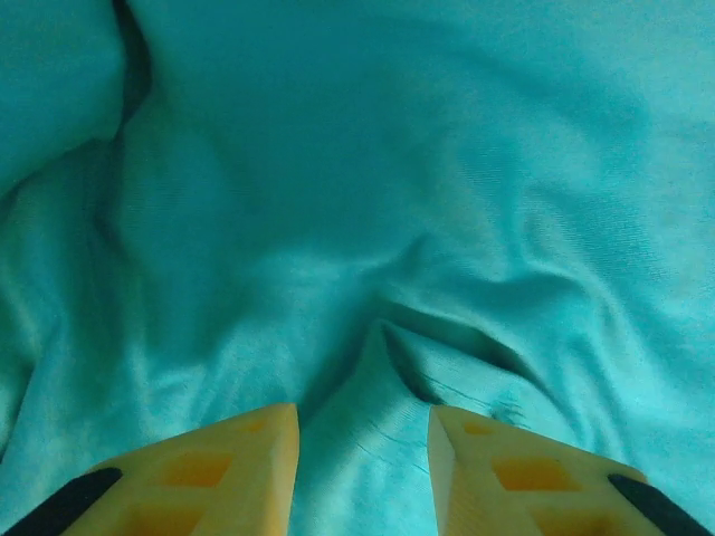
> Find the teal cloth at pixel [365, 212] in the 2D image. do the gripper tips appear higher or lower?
lower
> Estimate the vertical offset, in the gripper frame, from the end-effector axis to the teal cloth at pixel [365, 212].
up 3.4 cm
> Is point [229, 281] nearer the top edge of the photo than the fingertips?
yes
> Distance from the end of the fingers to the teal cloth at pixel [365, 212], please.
about 5.2 cm
